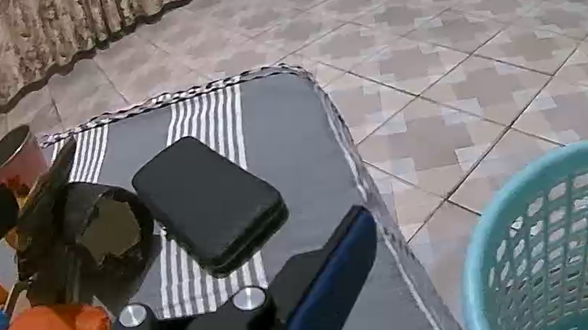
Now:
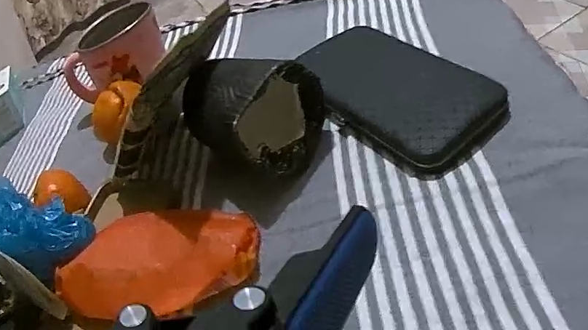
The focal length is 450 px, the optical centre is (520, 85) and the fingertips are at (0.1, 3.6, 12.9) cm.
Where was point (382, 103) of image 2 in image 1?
[191, 212]
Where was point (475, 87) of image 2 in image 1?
[257, 197]
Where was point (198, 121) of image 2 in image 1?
[63, 236]
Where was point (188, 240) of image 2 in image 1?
[68, 328]
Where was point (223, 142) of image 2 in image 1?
[82, 252]
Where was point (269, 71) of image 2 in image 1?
[96, 198]
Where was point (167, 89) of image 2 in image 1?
[36, 218]
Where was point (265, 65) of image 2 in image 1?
[96, 192]
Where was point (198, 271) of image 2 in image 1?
out of view
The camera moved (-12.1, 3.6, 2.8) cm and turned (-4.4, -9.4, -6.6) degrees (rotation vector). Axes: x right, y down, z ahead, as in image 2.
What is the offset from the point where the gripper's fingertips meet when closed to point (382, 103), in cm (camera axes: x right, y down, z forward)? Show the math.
Match in image 1: (191, 212)
Lens distortion: too large to triangulate
Depth by eye ≈ 26.8 cm
Right of the camera ≈ -8.5 cm
Down from the camera ≈ 1.1 cm
Offset = (right, down, depth) - fingertips = (-8.5, 1.1, 26.8) - (0.1, 3.6, 12.9) = (-8.6, -2.5, 13.9) cm
Would the fingertips close on that exact spot? no
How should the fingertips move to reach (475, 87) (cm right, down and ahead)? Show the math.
Match in image 1: (257, 197)
Lens distortion: too large to triangulate
Depth by eye ≈ 28.2 cm
Right of the camera = (x - centre x) · depth / focal length = (475 - 520) · 28.2 / 450 = -2.8 cm
Down from the camera = (y - centre y) · depth / focal length = (87 - 85) · 28.2 / 450 = 0.1 cm
Offset = (right, down, depth) - fingertips = (-2.8, 0.1, 28.2) - (0.1, 3.6, 12.9) = (-2.9, -3.5, 15.3) cm
Would the fingertips close on that exact spot? no
